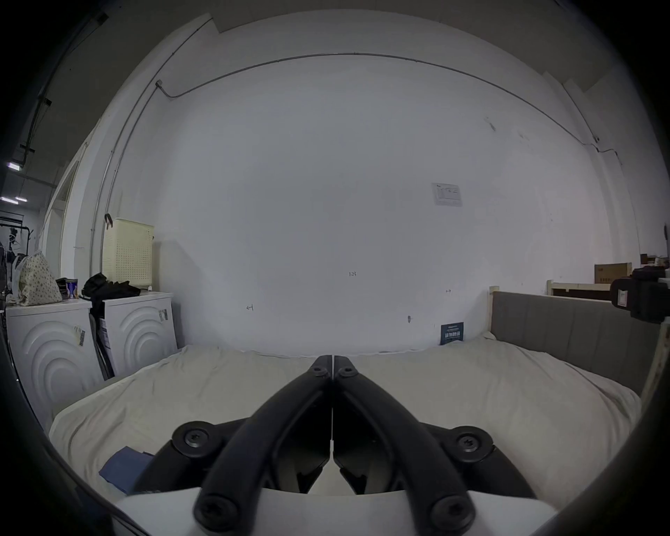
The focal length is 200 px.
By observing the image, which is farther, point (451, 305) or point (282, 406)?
point (451, 305)

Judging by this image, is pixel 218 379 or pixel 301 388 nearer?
pixel 301 388

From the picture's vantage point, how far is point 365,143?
98.6 cm

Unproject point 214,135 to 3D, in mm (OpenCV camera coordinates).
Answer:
(-791, -872, 945)

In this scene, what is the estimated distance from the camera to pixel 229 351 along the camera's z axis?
958 mm

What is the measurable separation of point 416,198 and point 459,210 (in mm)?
279

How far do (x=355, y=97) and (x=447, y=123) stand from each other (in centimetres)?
66.2

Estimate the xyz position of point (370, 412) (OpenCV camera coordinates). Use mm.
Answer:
(13, 52, 59)

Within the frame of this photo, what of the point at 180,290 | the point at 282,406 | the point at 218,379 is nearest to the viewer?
the point at 282,406

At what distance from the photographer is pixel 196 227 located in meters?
0.95

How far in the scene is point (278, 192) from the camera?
97.3 cm

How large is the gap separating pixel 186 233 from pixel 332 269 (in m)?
0.88

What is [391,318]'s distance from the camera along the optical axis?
96.7 cm

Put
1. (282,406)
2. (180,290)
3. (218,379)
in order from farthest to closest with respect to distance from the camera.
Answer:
1. (180,290)
2. (218,379)
3. (282,406)

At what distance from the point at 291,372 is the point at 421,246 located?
875 millimetres

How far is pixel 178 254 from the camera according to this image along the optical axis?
93.4 cm

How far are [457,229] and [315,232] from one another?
0.79m

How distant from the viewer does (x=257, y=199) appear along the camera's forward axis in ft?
3.18

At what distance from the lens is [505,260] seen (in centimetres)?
96.3

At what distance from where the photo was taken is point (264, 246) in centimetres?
96.6

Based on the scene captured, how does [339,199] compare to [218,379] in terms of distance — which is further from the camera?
[339,199]

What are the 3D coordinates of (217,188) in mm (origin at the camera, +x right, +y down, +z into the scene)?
(-687, -469, 961)

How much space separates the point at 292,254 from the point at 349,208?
0.37 metres
